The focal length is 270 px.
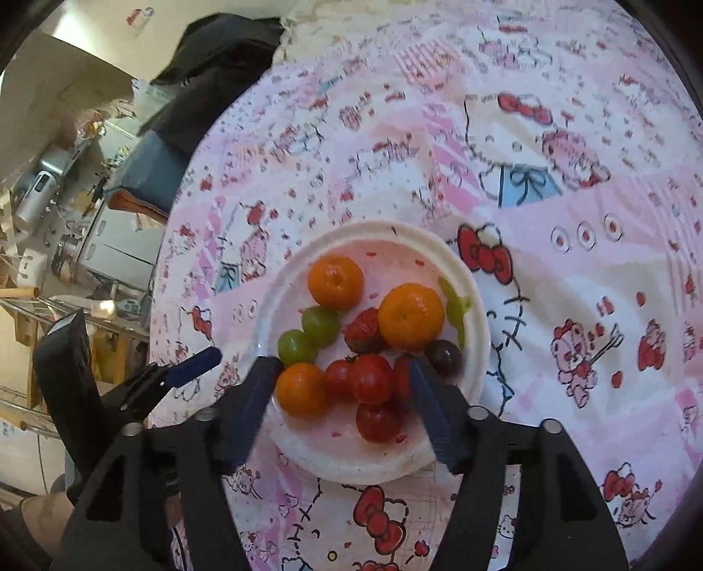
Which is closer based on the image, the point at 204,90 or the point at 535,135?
the point at 535,135

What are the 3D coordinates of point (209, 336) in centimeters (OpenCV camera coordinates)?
(-16.3, 5.5, 30.7)

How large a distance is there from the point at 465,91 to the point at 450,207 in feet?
0.512

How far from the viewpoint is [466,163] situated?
178mm

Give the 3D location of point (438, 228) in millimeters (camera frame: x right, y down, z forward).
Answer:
(69, -45, 179)

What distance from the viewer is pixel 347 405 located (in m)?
0.194

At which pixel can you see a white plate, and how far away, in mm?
[439, 245], 168 mm

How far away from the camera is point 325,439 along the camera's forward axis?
0.618 ft

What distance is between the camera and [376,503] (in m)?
0.152

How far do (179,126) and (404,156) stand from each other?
1.836 ft

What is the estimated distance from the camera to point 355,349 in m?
0.189

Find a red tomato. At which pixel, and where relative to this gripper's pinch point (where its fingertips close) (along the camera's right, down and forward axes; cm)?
(371, 377), offset (1.8, 1.4, 2.6)

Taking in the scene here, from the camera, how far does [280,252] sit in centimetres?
26.9

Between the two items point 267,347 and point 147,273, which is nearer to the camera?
point 267,347

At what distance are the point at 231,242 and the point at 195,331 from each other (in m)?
0.127

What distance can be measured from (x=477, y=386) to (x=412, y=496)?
0.091 m

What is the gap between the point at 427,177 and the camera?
0.657 ft

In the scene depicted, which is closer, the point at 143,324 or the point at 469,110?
the point at 469,110

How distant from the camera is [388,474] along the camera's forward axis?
13.9cm
